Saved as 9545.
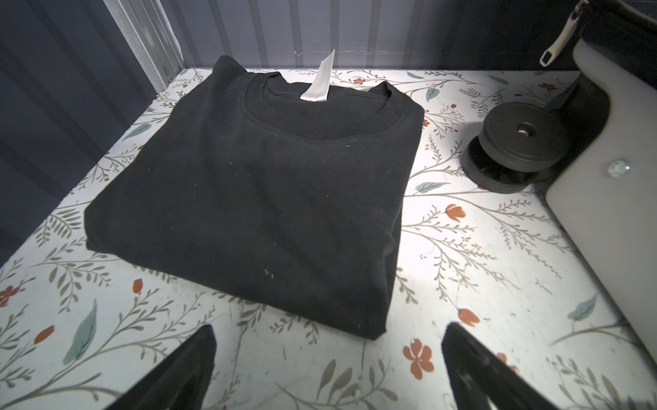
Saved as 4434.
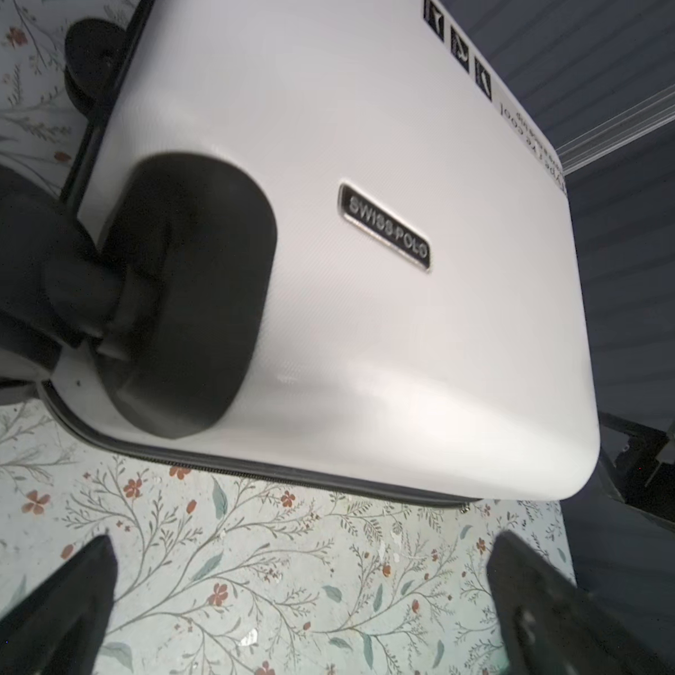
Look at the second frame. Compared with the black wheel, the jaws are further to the right in the image.
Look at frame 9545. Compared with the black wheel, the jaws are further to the left in the image.
